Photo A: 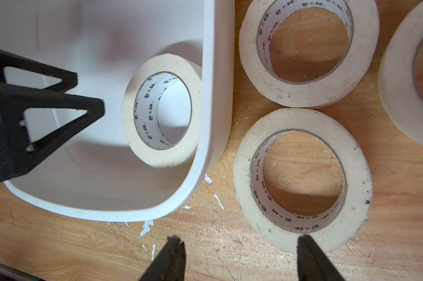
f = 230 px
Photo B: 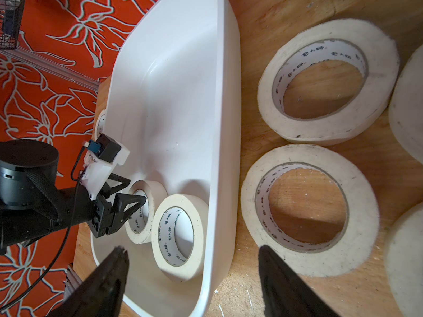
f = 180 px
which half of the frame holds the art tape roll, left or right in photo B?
right

